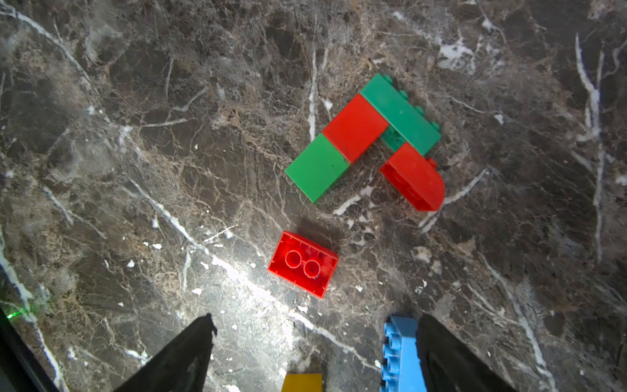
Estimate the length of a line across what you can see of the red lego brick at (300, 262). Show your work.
Physical size ≈ 4.8 cm
Edges: (274, 251), (331, 276)
Size in the image = √((331 - 274)² + (276 - 251)²) = 62 px
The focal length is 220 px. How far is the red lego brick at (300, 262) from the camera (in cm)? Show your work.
Depth = focal length × physical size / size in the image = 220 × 4.8 / 62 = 17.0 cm
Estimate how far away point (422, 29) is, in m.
0.19
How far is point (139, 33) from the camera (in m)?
0.21
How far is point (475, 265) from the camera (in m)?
0.18
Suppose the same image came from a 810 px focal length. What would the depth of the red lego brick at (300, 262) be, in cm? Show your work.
Depth = focal length × physical size / size in the image = 810 × 4.8 / 62 = 62.7 cm
